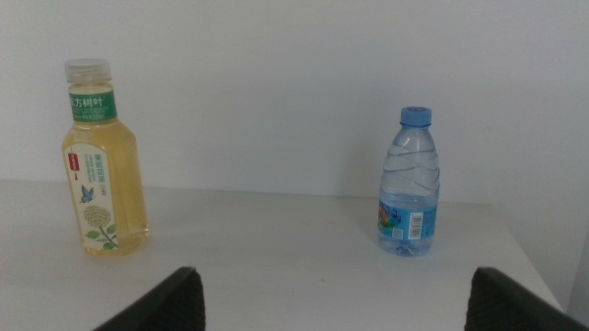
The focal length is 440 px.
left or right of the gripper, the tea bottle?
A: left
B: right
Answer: A
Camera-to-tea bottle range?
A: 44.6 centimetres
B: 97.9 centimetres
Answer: A
